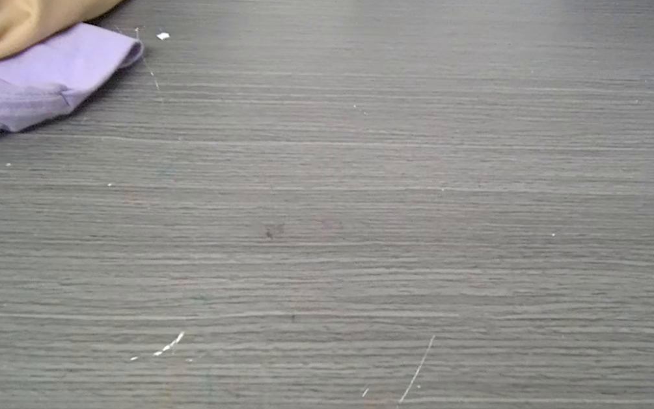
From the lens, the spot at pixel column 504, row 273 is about 17.5 cm away.
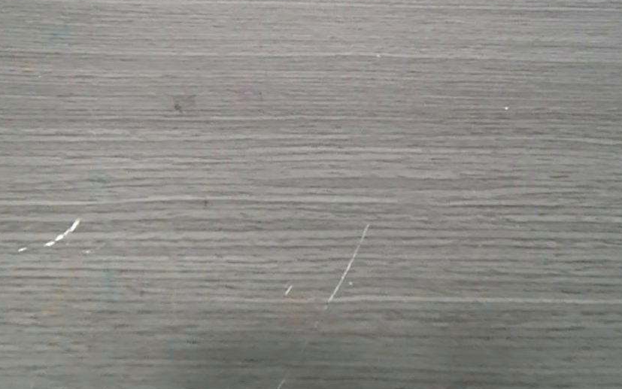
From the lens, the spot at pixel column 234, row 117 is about 18.9 cm away.
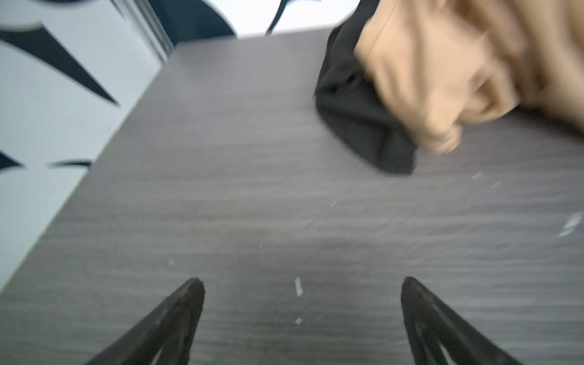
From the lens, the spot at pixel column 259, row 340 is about 12.6 cm away.
